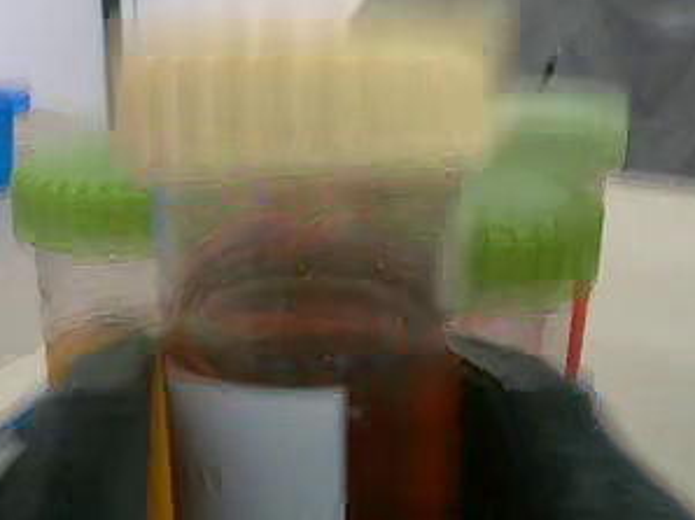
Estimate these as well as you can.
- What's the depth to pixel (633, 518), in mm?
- 68 millimetres.
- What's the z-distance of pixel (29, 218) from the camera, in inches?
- 5.8 inches.
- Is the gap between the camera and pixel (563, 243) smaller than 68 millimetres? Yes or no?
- No.
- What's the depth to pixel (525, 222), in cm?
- 10.9 centimetres.
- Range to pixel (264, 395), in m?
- 0.079 metres.
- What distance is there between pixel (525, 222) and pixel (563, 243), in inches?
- 0.2 inches.
